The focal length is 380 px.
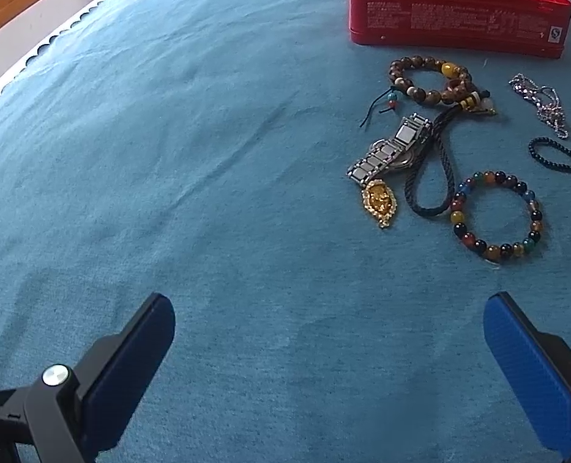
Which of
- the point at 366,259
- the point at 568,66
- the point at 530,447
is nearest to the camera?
the point at 530,447

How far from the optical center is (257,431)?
150 millimetres

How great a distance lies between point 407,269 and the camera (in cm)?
18.8

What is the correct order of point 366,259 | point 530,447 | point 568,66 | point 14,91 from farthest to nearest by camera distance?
point 14,91 > point 568,66 > point 366,259 > point 530,447

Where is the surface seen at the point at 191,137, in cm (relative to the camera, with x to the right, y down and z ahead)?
(-7.3, -7.1, 27.7)

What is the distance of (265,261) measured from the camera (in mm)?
203

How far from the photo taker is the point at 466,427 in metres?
0.134

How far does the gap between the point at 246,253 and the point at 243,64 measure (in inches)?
8.41

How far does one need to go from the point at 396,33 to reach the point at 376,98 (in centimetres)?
10.5

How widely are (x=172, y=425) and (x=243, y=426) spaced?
0.035 meters

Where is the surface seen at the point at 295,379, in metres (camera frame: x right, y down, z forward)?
(0.003, 0.068, 0.162)

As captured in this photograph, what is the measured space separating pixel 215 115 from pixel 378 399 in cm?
23.5

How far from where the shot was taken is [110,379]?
0.245ft

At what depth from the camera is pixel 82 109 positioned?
33.5 centimetres

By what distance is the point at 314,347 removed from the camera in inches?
6.70

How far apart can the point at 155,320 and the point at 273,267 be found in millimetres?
104

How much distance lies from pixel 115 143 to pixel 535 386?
0.316 metres

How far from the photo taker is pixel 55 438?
5.3 cm

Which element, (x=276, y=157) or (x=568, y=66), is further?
(x=568, y=66)

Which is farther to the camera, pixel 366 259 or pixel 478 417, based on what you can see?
pixel 366 259

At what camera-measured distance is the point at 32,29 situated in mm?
1117

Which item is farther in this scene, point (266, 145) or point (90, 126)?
point (90, 126)

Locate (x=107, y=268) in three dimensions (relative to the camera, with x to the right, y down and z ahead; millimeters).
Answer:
(-110, 24, 212)
